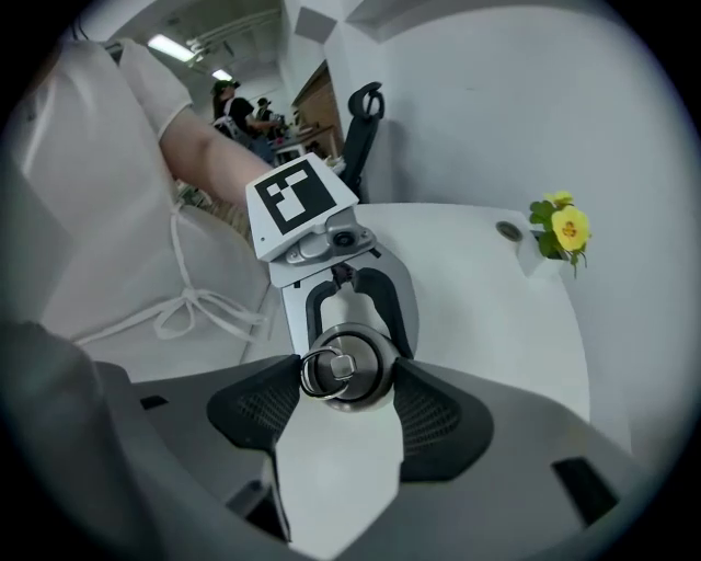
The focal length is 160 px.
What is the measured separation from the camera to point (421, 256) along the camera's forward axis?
291 mm

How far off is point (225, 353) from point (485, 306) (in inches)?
16.72

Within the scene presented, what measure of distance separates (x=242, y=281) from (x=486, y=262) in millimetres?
447

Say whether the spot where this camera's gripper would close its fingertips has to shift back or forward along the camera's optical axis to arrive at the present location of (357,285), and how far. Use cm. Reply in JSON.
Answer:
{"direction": "forward", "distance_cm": 6.7}

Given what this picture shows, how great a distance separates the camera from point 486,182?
452 mm

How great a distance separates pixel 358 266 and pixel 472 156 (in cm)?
69.5

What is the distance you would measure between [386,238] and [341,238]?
222 millimetres

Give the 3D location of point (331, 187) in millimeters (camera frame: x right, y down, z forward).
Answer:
(-17, -74, 126)

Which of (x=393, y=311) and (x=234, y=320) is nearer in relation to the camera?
(x=393, y=311)

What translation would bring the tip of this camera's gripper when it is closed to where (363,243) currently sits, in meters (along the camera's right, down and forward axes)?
(0.018, -0.084, 0.042)

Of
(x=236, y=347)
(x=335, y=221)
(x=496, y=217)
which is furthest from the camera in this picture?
(x=496, y=217)

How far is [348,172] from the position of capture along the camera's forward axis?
0.649 metres

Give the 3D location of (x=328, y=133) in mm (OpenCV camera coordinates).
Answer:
(-258, -1600, 1476)

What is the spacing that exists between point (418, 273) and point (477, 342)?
14.2 cm

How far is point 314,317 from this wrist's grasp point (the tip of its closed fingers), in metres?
0.050

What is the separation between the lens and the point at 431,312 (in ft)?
0.761

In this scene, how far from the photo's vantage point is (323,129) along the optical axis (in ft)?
4.671

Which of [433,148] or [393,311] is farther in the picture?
[433,148]

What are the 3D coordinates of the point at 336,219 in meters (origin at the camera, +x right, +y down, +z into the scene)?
(-0.011, -0.045, 0.124)

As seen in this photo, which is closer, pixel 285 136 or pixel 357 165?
pixel 357 165

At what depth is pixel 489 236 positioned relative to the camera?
0.950ft

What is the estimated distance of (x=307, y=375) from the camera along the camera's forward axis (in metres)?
0.092

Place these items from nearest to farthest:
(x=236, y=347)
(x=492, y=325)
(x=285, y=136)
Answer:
(x=492, y=325) < (x=236, y=347) < (x=285, y=136)

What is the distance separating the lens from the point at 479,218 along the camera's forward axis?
323 millimetres

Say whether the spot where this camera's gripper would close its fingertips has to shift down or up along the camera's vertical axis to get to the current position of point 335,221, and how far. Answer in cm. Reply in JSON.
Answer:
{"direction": "up", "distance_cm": 9.6}

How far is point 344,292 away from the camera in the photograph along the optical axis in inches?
10.98

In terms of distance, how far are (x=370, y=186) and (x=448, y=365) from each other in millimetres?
1121
